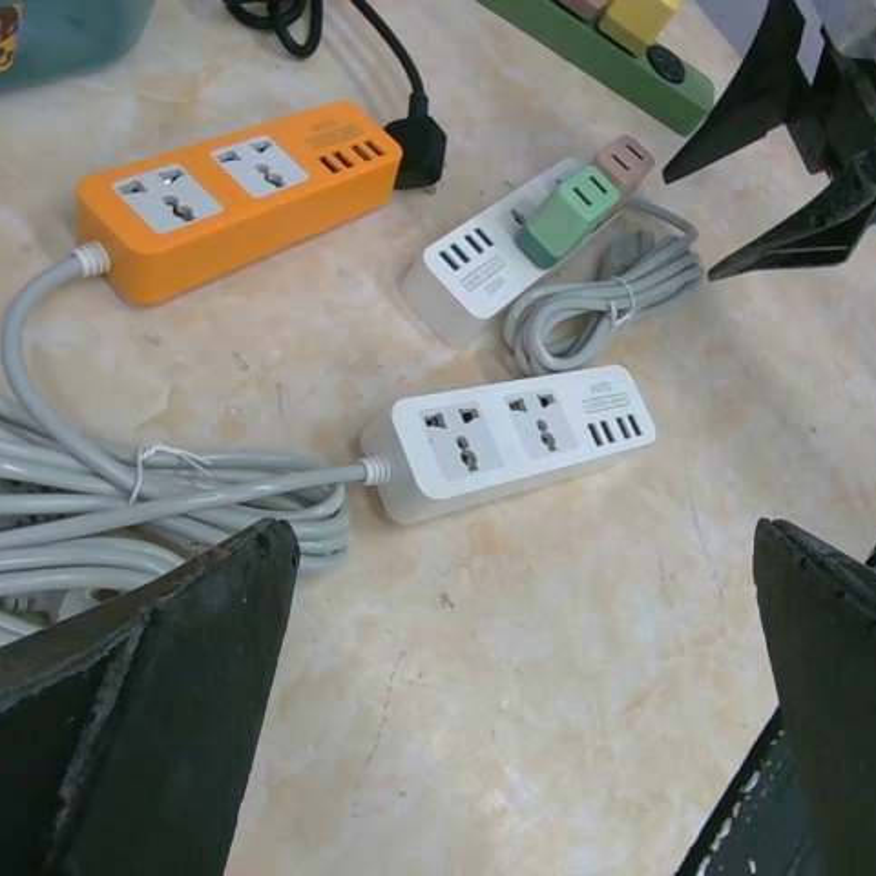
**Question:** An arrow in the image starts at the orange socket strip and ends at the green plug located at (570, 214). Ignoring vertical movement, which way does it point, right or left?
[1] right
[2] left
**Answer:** [1] right

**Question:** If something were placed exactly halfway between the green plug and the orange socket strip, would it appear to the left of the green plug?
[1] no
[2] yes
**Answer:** [2] yes

